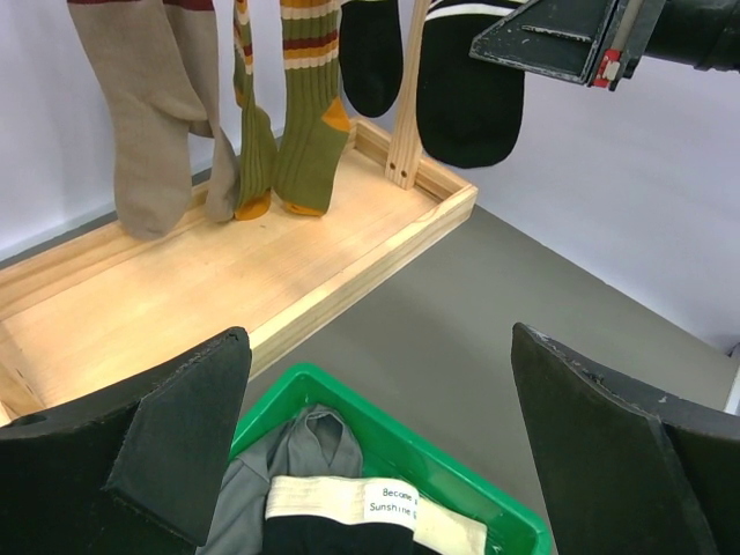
Which side of the tan sock at <127, 37>, right or left in the camera view, faces away from the black sock at <468, 97>? Answer: Left
A robot computes the horizontal offset from the olive striped sock at <317, 121> to the tan sock at <127, 37> in image pixels, with x increasing rightward. Is that offset negative or positive? Answer: Negative
To help someone find the olive striped sock at <317, 121>, should I tell them to look left of the black sock at <468, 97> in the image? Answer: Yes
